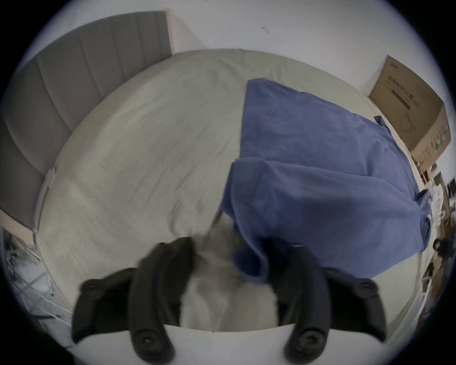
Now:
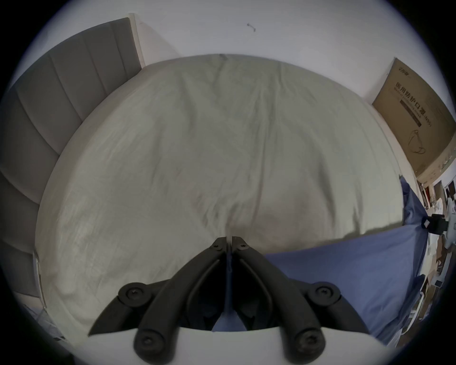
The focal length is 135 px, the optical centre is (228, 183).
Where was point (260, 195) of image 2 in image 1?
[273, 94]
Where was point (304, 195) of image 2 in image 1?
[298, 99]
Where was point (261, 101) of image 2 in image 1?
[271, 71]
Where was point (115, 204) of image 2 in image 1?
[185, 94]
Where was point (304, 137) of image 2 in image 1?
[297, 85]
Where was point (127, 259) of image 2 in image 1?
[193, 109]
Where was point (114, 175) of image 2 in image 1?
[182, 87]
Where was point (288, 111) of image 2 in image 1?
[288, 76]
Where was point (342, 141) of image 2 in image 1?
[325, 94]
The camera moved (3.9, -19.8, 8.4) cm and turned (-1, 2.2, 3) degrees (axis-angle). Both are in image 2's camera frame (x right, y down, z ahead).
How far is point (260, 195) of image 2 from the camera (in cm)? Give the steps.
In image 1: (273, 94)
Lens distortion: too large to triangulate
Depth: about 13.9 cm
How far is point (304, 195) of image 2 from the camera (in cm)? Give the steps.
In image 1: (298, 99)
Lens distortion: too large to triangulate
Depth: about 14.0 cm
